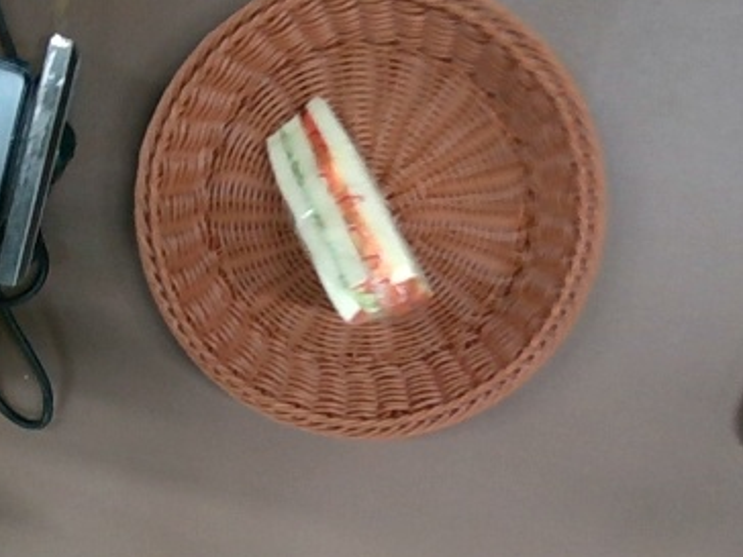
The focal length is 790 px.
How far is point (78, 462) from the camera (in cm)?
61.8
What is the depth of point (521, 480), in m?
0.599
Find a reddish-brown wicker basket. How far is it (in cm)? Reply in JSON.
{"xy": [470, 125], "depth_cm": 51.3}
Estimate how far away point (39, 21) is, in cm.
52.8
